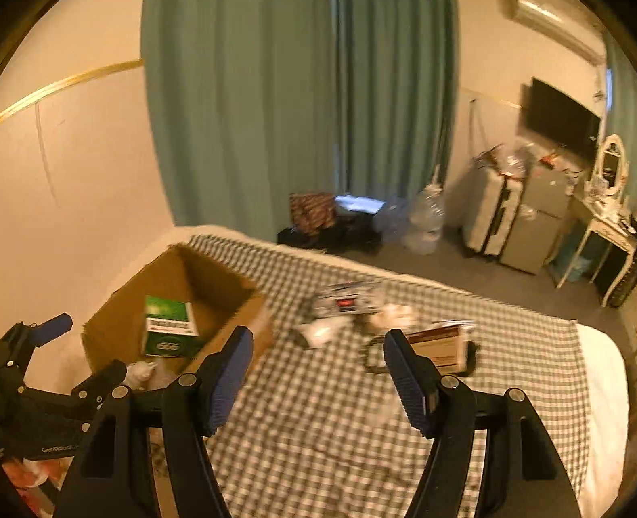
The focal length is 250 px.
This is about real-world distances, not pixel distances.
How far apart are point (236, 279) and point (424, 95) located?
70.16 inches

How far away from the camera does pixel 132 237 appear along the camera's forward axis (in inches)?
20.92

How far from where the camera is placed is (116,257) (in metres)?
0.493

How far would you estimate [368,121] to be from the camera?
64.95 inches

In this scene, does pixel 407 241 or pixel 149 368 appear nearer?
pixel 149 368

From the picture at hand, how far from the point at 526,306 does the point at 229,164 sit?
5.882 feet

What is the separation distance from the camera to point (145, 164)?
50.6cm

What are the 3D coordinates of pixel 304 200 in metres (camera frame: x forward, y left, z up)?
(1.588, 0.093, 0.384)

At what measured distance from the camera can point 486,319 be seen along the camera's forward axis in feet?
1.318

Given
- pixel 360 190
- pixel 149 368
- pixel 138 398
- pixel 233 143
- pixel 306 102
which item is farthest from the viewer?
pixel 360 190

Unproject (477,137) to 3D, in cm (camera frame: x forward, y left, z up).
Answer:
(132.1, -110.2, 85.5)

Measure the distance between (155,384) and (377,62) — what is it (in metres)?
2.035

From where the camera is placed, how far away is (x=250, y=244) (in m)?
0.581

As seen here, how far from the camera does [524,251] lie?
1.241 m

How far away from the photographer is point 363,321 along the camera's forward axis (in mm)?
422

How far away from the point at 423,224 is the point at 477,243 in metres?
0.428

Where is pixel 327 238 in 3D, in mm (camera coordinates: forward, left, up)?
(1516, -55, 123)

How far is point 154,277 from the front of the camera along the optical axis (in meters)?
0.373

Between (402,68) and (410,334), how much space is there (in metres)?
1.801

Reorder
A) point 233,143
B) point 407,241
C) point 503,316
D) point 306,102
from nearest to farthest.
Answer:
point 503,316 < point 233,143 < point 306,102 < point 407,241

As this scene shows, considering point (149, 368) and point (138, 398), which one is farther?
point (149, 368)

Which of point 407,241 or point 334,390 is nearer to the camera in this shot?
point 334,390

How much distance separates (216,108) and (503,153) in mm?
1585
